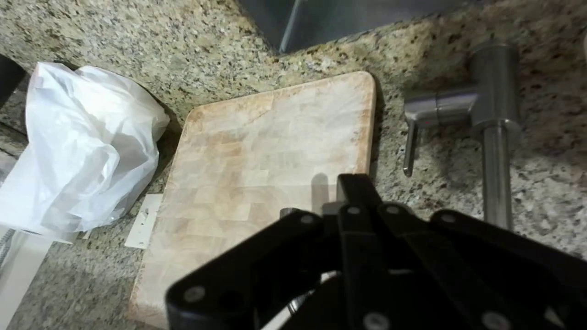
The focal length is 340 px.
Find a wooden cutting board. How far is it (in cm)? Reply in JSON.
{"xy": [269, 143], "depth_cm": 50.3}
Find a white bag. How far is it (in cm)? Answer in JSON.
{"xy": [82, 172], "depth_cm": 57.1}
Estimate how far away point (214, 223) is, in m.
0.500
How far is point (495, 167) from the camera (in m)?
0.330
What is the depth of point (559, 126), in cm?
37.3
